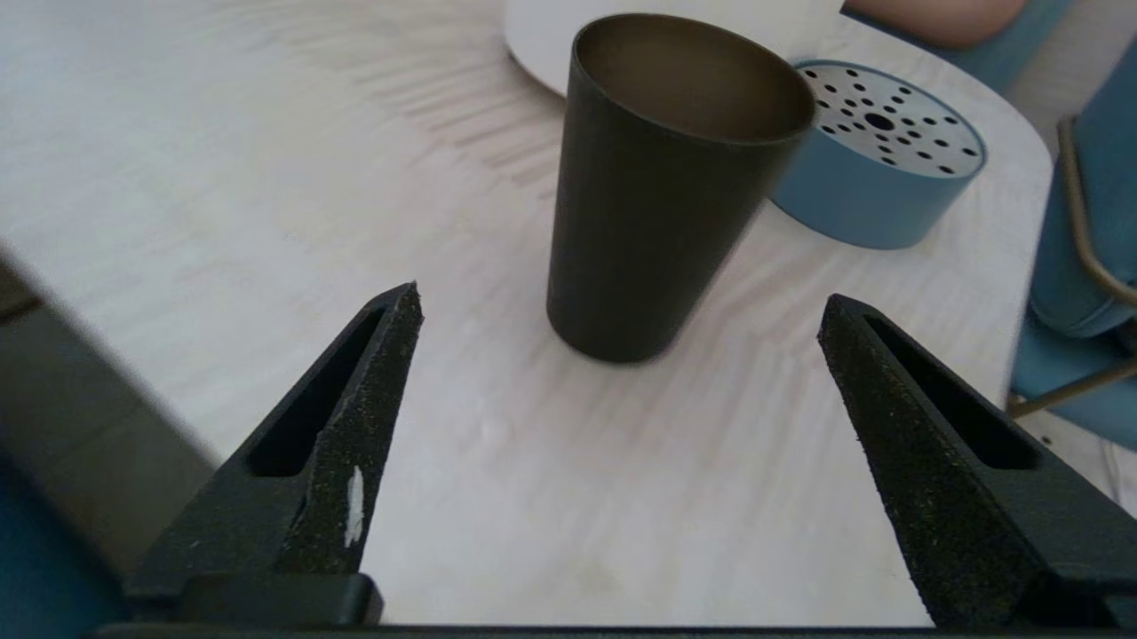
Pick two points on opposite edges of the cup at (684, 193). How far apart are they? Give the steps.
Physical size: about 6.5 cm
Edges: (559, 180), (760, 201)
Apparent size = sqrt((760 - 559)^2 + (201 - 180)^2) = 202 px
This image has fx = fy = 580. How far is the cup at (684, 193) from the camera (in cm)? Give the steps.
Distance from the camera = focal length * physical size / apparent size = 580 * 6.5 / 202 = 18.7 cm
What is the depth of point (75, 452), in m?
0.940
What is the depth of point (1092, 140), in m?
0.830
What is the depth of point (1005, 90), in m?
1.101
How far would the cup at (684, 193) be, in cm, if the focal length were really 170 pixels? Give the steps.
Distance from the camera = focal length * physical size / apparent size = 170 * 6.5 / 202 = 5.5 cm
